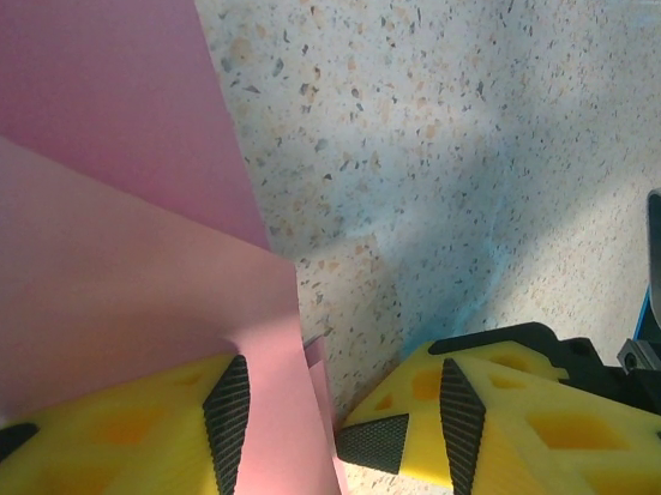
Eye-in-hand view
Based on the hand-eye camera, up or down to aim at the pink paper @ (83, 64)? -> up
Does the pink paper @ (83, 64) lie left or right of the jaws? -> left
